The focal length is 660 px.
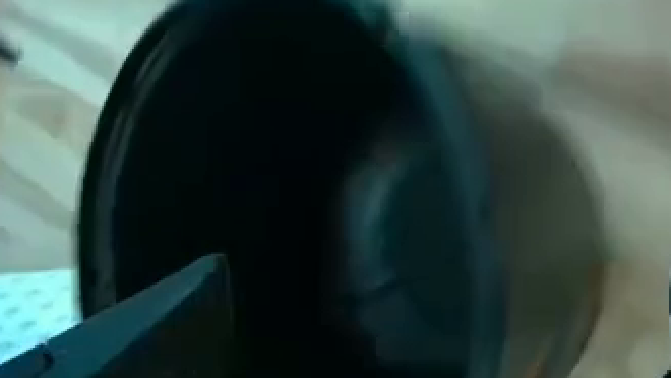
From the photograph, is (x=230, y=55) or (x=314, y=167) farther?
(x=314, y=167)

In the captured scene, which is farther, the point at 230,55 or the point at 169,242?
the point at 169,242

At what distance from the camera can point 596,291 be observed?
25.7 centimetres

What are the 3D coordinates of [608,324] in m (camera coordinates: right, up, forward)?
(0.109, -0.054, 0.254)

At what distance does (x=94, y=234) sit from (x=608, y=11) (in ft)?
0.715

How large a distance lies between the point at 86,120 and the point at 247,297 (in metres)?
0.290

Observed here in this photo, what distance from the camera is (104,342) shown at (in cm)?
7.7

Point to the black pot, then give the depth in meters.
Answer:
(350,224), 0.307 meters

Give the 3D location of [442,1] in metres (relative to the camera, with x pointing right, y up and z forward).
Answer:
(0.051, 0.089, 0.308)

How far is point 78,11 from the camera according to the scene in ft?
1.731

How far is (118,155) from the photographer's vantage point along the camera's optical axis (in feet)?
0.818

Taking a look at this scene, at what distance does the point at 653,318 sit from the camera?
243 millimetres

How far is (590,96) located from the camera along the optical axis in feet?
0.854

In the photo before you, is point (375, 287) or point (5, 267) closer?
point (375, 287)

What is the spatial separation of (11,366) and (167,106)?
0.186 metres

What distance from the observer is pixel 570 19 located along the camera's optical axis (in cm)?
26.6

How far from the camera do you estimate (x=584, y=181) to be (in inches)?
10.29

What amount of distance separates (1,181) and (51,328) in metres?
0.253
